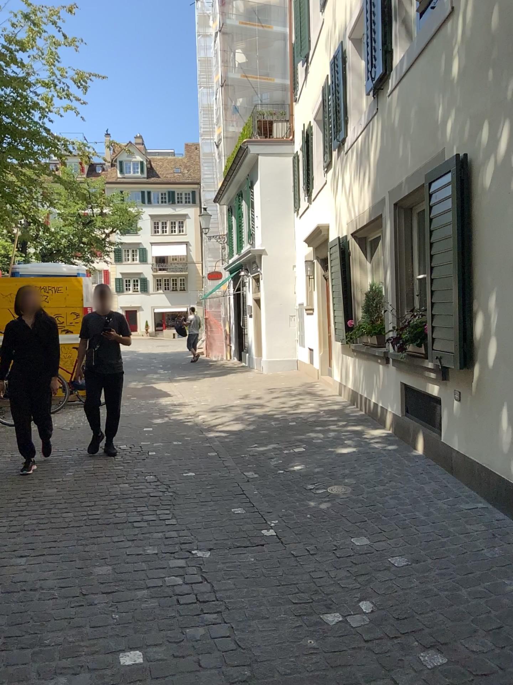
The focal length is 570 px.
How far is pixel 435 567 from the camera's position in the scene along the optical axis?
118 inches

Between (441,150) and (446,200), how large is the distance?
0.45 metres

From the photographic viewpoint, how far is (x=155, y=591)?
2.81 m

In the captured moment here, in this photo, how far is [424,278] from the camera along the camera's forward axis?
4680mm

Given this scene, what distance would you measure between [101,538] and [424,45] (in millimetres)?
4550

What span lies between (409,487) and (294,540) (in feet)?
4.07

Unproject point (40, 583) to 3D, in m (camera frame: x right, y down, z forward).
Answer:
(-1.11, 1.24, 2.91)

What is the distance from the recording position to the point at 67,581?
9.63 ft

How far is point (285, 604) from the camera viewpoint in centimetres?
269

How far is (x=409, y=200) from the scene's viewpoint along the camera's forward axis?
4992 mm

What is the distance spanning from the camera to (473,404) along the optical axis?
419 centimetres

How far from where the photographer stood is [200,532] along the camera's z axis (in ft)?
11.9

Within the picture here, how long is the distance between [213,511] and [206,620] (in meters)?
1.51

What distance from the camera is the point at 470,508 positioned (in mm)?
3762

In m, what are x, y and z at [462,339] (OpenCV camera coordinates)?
(1.51, 0.00, 4.19)

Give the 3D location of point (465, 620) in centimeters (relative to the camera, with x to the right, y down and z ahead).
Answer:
(91, 122, 249)

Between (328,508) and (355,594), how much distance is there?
48.1 inches
